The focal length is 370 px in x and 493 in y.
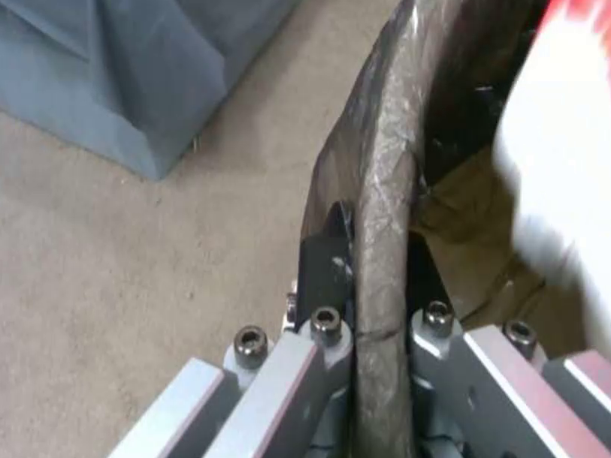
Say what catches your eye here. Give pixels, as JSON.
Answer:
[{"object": "trash bin", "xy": [389, 148]}]

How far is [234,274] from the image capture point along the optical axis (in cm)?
49.9

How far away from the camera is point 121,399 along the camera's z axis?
16.27 inches

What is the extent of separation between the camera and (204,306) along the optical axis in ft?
1.556

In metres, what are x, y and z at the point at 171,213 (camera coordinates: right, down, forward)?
(-0.199, -0.017, 0.551)

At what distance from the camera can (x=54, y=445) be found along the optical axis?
0.388 meters

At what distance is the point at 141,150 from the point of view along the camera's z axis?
54.0cm

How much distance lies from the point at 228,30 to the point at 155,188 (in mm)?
211

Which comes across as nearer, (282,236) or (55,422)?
(55,422)

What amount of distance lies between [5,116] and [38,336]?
37.9 centimetres

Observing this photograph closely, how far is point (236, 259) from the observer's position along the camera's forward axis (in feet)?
1.676

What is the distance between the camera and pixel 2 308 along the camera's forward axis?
46.7cm

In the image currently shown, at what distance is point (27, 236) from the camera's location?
0.523m

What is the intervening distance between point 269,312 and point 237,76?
345mm

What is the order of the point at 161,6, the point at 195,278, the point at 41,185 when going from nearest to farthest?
1. the point at 161,6
2. the point at 195,278
3. the point at 41,185

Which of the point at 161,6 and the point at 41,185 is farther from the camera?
the point at 41,185

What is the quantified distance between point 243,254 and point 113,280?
17.2 centimetres

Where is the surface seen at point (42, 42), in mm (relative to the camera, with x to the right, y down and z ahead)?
(-344, -183, 484)
